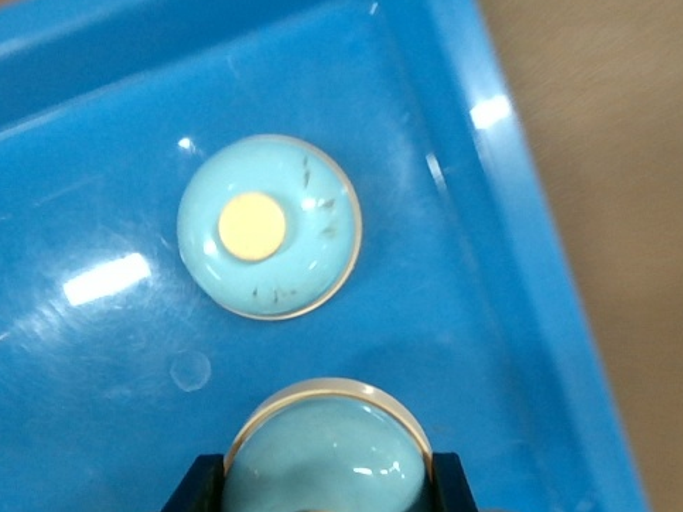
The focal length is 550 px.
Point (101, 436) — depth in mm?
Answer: Around 215mm
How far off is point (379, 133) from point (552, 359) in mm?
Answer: Around 101mm
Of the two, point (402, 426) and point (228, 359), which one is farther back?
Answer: Point (228, 359)
